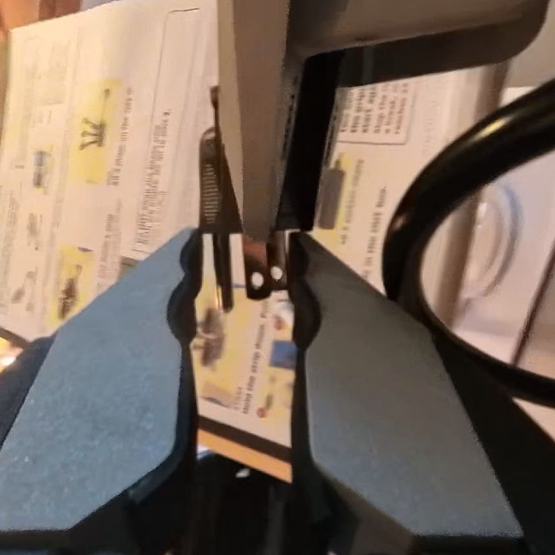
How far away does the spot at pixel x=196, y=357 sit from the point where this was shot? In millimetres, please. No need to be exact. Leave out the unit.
353
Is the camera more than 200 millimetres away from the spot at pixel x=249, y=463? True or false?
true
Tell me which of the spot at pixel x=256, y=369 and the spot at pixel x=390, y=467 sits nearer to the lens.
spot at pixel x=390, y=467
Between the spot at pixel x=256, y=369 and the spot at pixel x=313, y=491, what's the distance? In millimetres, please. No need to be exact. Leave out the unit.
265
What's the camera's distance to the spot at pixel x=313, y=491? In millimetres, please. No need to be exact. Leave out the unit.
71
